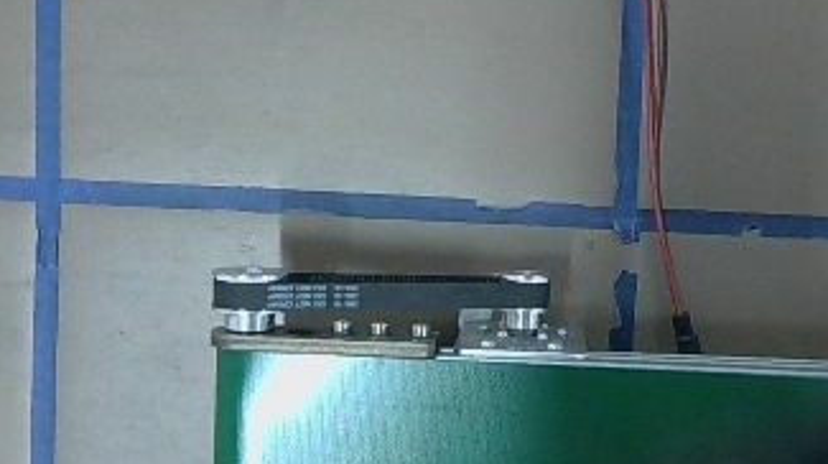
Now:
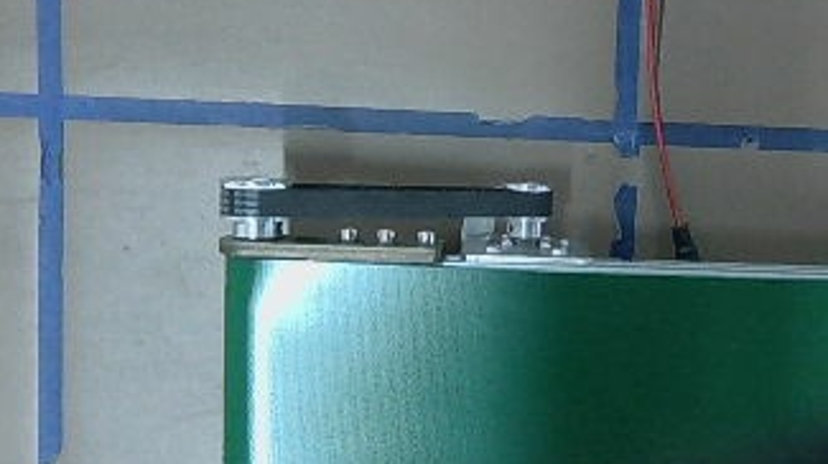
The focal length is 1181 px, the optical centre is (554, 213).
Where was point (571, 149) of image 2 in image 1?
[571, 235]
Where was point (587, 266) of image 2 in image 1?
[583, 360]
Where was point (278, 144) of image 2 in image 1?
[276, 228]
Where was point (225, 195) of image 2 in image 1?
[217, 287]
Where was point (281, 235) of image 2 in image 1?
[273, 328]
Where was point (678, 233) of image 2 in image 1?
[678, 321]
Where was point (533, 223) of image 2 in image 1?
[530, 314]
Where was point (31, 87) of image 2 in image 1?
[29, 171]
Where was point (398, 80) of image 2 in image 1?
[397, 165]
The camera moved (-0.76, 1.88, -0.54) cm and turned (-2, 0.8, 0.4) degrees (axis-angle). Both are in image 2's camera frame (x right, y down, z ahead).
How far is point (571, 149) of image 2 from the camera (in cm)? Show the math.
Same point in image 1: (571, 235)
Lens distortion: small
Corrected for the turn = (571, 235) rotated by (2, -0.8, -0.4) degrees = (555, 194)
Shift in y = 194 - 149 = 45 px
Pixels from centre = 194 - 213 = -19 px
Depth = (focal length * move down - pixels from centre * move ahead) / shift = (1181 * 1.88 - (-19) * (-0.54)) / 45 = (2220.28 - 10.26) / 45 = 2210.02 / 45 = 49.1 cm
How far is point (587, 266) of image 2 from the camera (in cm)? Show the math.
Same point in image 1: (583, 360)
Lens distortion: small
Corrected for the turn = (583, 360) rotated by (2, -0.8, -0.4) degrees = (567, 318)
Shift in y = 318 - 266 = 52 px
Pixels from centre = 318 - 213 = 105 px
Depth = (focal length * move down - pixels from centre * move ahead) / shift = (1181 * 1.88 - 105 * (-0.54)) / 52 = (2220.28 - (-56.7)) / 52 = 2276.98 / 52 = 43.8 cm
